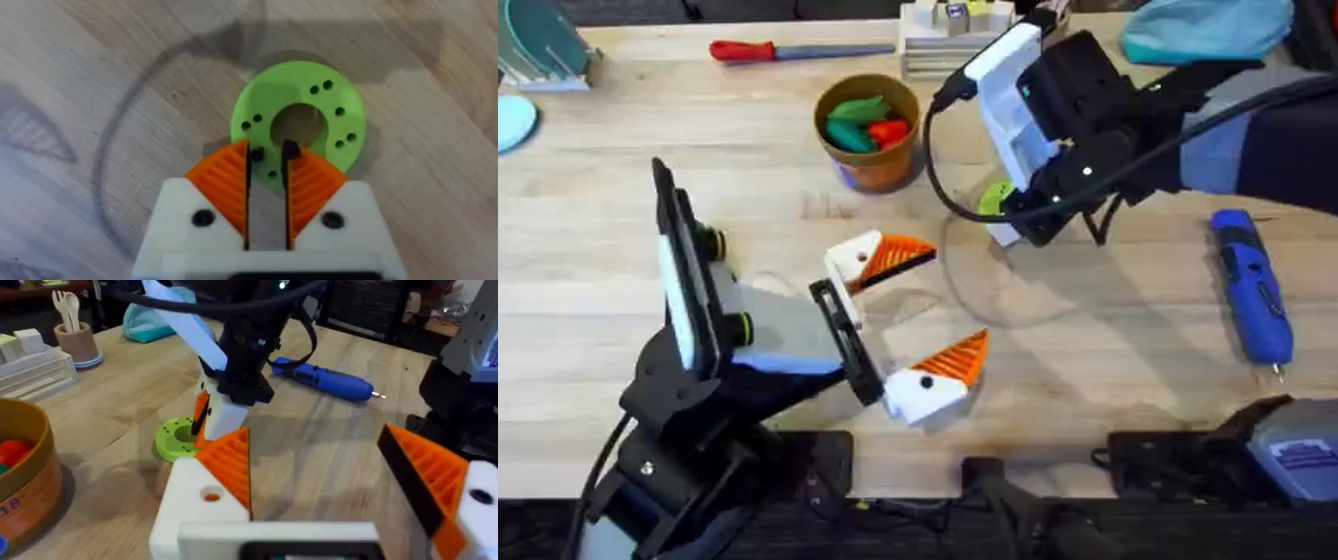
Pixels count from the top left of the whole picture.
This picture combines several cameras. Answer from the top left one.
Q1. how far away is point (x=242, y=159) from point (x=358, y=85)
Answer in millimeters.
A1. around 97 mm

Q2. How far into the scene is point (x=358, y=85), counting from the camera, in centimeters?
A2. around 20.9 cm

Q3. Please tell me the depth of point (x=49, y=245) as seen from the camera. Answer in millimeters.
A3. around 248 mm

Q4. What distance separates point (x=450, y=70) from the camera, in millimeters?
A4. around 206 mm

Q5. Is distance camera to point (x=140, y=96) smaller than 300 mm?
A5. yep

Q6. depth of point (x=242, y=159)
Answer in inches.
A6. around 7.0 in

